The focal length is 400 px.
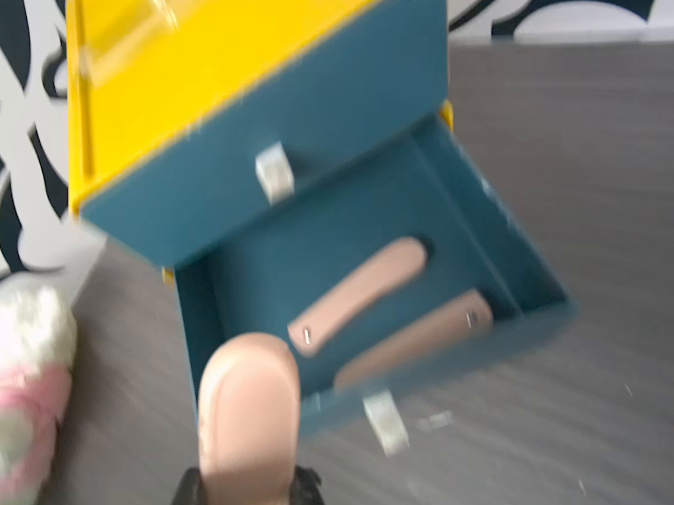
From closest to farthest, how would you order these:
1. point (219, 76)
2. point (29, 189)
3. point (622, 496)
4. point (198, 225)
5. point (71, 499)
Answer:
point (219, 76)
point (198, 225)
point (622, 496)
point (71, 499)
point (29, 189)

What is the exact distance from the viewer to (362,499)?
0.29 metres

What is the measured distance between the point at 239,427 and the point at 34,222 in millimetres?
522

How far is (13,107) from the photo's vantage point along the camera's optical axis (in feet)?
1.30

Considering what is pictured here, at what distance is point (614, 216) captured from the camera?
0.33 metres

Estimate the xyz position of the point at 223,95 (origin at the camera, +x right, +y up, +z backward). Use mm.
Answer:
(-50, 63, -167)

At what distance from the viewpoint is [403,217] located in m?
0.28

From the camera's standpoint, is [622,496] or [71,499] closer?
[622,496]

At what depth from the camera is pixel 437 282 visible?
0.849ft

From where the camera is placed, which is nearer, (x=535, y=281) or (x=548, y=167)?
(x=535, y=281)

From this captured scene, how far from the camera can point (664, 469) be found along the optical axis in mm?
266

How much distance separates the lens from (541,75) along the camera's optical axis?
0.40 metres

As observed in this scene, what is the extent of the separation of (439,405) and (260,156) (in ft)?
0.71

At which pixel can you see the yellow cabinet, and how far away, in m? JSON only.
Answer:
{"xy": [233, 27], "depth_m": 0.187}

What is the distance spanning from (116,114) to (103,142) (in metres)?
0.02

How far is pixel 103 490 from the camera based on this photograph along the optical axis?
0.35 meters

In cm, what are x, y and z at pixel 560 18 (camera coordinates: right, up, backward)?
(19.7, 19.9, -41.6)

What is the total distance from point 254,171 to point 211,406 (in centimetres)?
13.9
